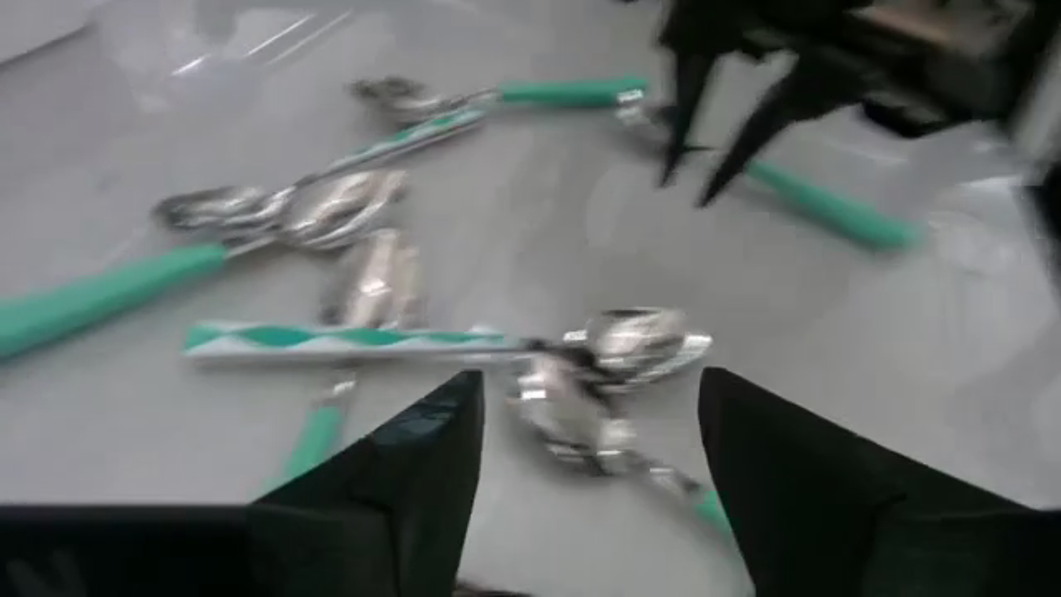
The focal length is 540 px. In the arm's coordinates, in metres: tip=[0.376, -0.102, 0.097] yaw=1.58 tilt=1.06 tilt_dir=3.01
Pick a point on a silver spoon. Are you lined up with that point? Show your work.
Silver spoon: at (605, 355)
Going straight down, the gripper lands at: (494, 540)
Offset right in the image: about 0.039 m
Offset up in the image: about 0.068 m
Image right, in the arm's axes = (cos(yaw), sin(yaw)) = (cos(1.58), sin(1.58)) = (-0.009, 1.000)
Image up, in the arm's axes = (-sin(yaw), cos(yaw)) = (-1.000, -0.009)
Move = offset right * image right + offset up * image up = 0.039 * (-0.009, 1.000) + 0.068 * (-1.000, -0.009) = (-0.068, 0.038) m
Target = tip + move = (0.376, -0.102) + (-0.068, 0.038) = (0.308, -0.064) m
Length of the move = sqrt((-0.068)^2 + 0.038^2) = 0.078 m
Lined up (within 0.02 m)? 0.078 >= 0.02, so no
